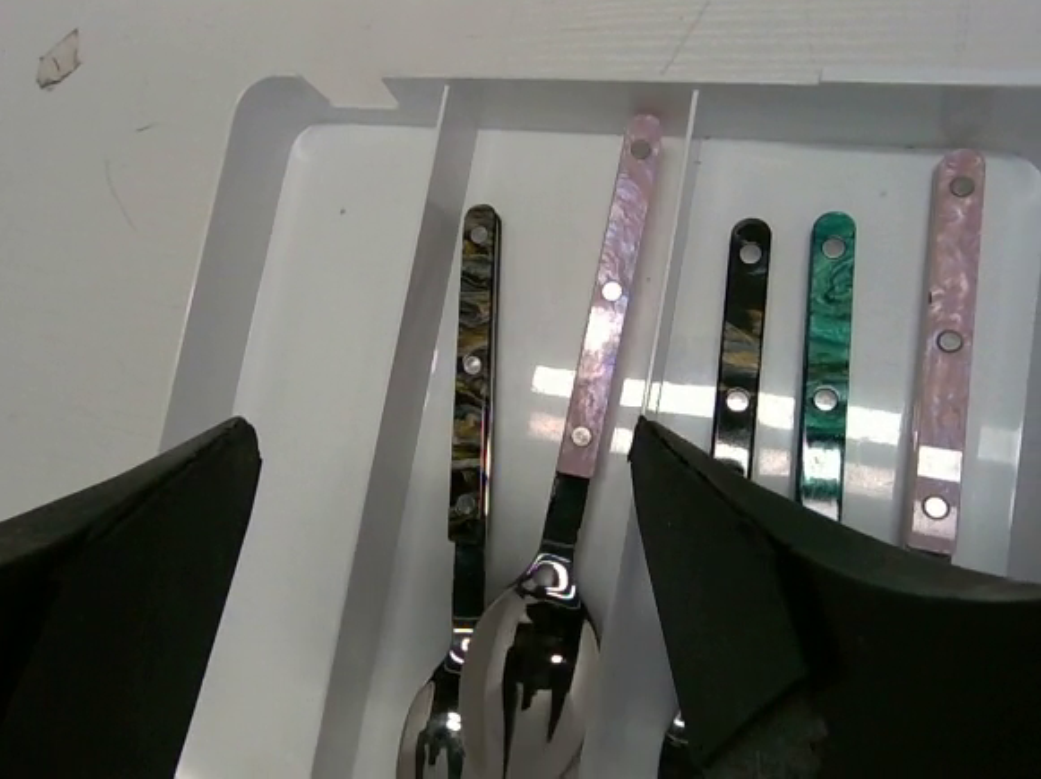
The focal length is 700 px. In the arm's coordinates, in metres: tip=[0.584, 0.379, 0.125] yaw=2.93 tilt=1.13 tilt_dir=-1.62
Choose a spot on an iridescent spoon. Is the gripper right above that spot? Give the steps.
Iridescent spoon: at (534, 649)
Spot straight below the gripper: (539, 465)
Error right in the image ≈ 0.001 m
Error up in the image ≈ -0.055 m
Image right, in the arm's axes = (cos(yaw), sin(yaw)) = (cos(2.93), sin(2.93)) = (-0.978, 0.210)
Image up, in the arm's axes = (-sin(yaw), cos(yaw)) = (-0.210, -0.978)
Move = error right × image right + error up × image up = 0.001 × (-0.978, 0.210) + (-0.055) × (-0.210, -0.978) = (0.011, 0.054) m
Goal = tip + move = (0.584, 0.379) + (0.011, 0.054) = (0.595, 0.433) m
Length of the move = √(0.011² + 0.054²) = 0.055 m
Lined up (within 0.02 m)? 0.055 ≥ 0.02, so no
